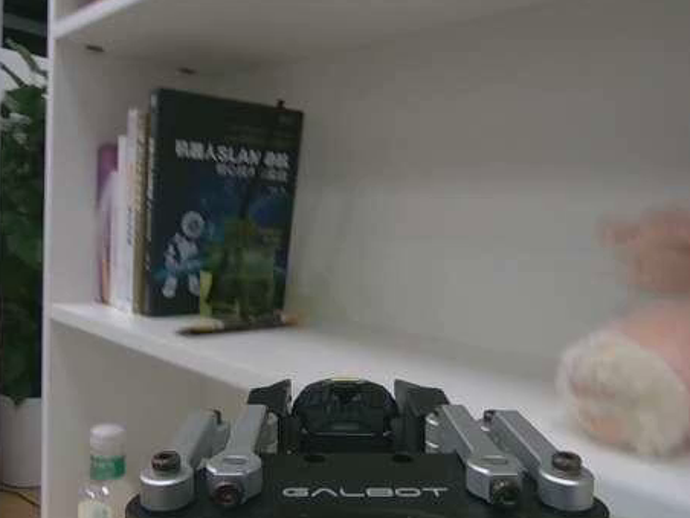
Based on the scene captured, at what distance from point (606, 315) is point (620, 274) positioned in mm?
37

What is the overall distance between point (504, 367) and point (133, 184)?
462 millimetres

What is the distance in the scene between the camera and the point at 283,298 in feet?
2.606

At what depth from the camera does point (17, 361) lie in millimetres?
2381

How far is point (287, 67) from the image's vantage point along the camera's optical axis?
782 mm

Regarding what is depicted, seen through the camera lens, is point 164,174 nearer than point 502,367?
No

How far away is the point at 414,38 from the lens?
2.123ft

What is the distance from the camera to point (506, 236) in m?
0.582

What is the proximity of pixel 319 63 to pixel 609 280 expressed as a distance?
0.430m

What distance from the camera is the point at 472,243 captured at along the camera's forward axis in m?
0.606

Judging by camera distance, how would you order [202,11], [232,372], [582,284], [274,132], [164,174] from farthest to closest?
[274,132] → [164,174] → [202,11] → [582,284] → [232,372]

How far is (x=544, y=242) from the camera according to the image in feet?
1.827

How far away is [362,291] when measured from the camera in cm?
70.5

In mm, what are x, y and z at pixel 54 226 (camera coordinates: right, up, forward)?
(-369, 41, 738)

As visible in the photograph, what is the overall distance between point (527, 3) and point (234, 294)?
0.409 metres

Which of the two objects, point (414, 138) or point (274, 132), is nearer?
point (414, 138)

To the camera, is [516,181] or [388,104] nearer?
[516,181]

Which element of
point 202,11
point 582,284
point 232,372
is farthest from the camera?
point 202,11

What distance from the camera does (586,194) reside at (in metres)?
0.530

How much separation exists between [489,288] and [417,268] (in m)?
0.087

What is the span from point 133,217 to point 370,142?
0.956 ft

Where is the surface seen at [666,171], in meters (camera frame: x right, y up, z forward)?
(0.256, 0.069, 0.488)

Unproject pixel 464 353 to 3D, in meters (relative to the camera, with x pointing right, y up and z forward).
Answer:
(0.111, -0.088, 0.562)
